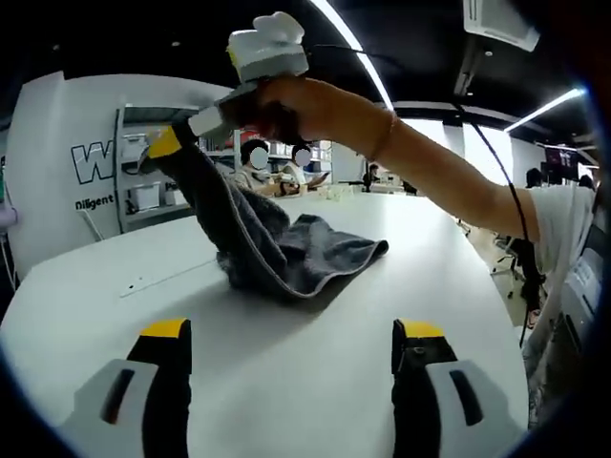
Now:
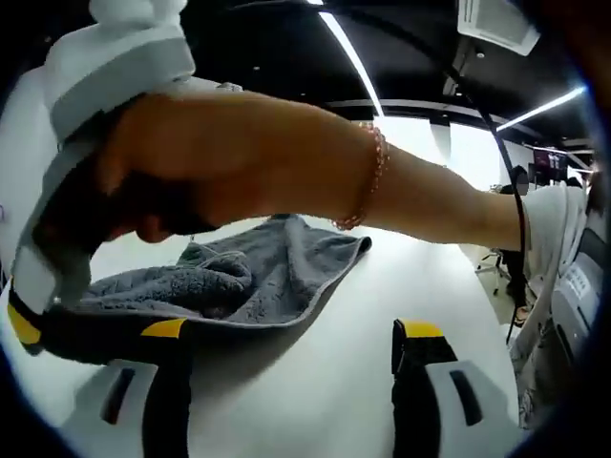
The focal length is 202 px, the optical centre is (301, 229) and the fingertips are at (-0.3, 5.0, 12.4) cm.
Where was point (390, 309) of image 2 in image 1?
[405, 310]
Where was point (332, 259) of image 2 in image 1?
[348, 260]
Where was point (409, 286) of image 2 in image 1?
[424, 289]
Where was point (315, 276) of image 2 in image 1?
[327, 269]
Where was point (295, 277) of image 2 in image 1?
[308, 268]
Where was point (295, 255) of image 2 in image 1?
[314, 253]
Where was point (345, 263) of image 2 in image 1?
[359, 264]
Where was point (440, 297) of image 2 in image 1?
[455, 299]
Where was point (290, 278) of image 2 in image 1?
[304, 269]
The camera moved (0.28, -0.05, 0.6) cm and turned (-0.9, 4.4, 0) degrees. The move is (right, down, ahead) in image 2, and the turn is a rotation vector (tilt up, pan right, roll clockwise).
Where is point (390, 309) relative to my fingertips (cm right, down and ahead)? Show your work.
Match in image 1: (405, 310)
Lens distortion: too large to triangulate
Estimated depth ≈ 23.4 cm
Right of the camera ≈ 11.9 cm
Down from the camera ≈ 10.6 cm
Offset = (right, down, depth) - fingertips = (11.9, 10.6, 23.4) - (-0.3, 5.0, 12.4) = (12.2, 5.6, 11.0) cm
Between the fingers? no
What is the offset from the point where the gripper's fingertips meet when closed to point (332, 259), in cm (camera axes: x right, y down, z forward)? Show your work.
Match in image 1: (348, 260)
Lens distortion: small
Corrected for the turn = (348, 260) rotated by (0.9, -4.4, 0) degrees = (332, 256)
Shift in y = 256 - 259 = -3 px, too small to triangulate
Estimated depth ≈ 37.4 cm
Right of the camera ≈ 5.9 cm
Down from the camera ≈ 5.5 cm
Offset = (right, down, depth) - fingertips = (5.9, 5.5, 37.4) - (-0.3, 5.0, 12.4) = (6.2, 0.5, 25.0) cm
Between the fingers? no
